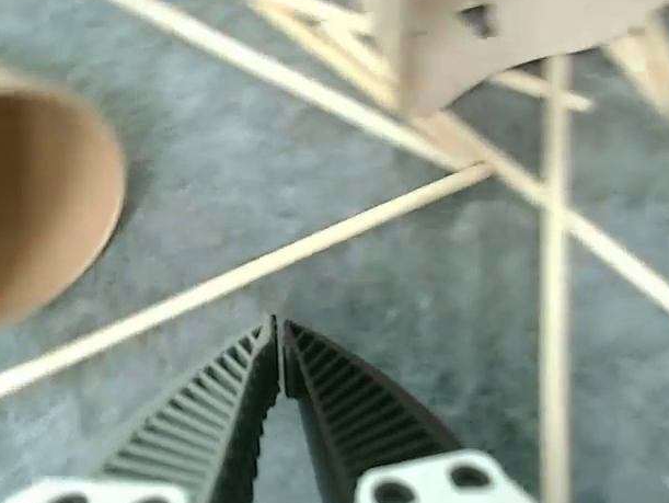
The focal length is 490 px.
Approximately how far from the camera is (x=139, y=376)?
0.503 feet

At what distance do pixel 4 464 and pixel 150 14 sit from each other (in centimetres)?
15.9

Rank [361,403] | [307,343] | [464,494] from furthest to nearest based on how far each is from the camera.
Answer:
[307,343] > [361,403] > [464,494]

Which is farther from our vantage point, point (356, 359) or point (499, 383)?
point (499, 383)

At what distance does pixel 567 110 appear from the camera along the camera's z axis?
0.161 meters

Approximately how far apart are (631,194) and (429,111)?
67 mm

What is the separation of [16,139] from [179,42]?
6.6cm

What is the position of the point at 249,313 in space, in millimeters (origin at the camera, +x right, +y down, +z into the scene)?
(-27, 20, 155)

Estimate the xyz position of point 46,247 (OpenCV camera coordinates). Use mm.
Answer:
(-95, -1, 163)

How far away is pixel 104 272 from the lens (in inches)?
6.36

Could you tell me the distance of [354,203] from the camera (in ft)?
0.526

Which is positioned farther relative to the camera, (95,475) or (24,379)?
(24,379)

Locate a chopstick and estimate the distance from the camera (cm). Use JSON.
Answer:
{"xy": [307, 244], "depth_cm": 15.8}

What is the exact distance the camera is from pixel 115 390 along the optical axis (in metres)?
0.152

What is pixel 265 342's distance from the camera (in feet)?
0.379

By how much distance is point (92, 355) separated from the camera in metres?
0.155

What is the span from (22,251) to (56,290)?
0.019 meters

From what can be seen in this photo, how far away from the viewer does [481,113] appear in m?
0.164
